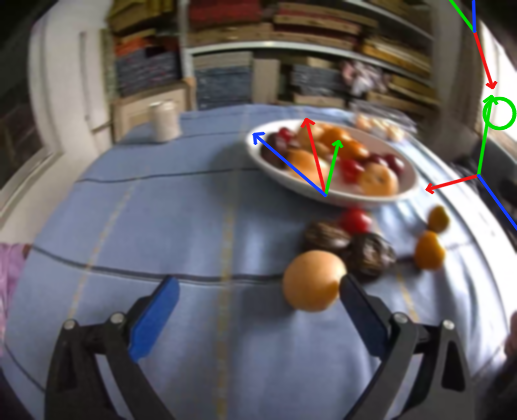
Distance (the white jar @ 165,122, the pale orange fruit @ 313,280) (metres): 0.403
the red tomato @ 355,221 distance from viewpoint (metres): 0.167
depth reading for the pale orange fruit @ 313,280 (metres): 0.112
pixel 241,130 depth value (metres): 0.400
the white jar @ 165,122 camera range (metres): 0.343
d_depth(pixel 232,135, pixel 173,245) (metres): 0.196
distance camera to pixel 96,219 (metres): 0.201
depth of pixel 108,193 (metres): 0.243
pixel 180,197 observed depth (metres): 0.231
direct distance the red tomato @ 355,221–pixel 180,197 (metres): 0.197
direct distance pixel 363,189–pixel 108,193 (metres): 0.358
